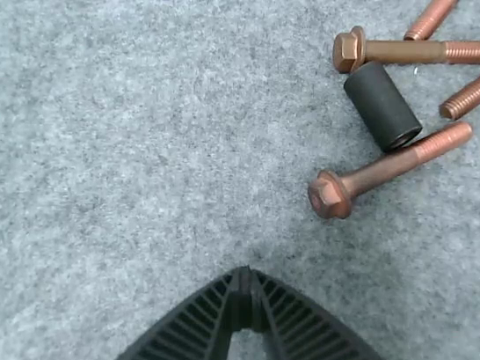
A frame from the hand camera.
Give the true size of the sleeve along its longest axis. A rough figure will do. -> 4 centimetres
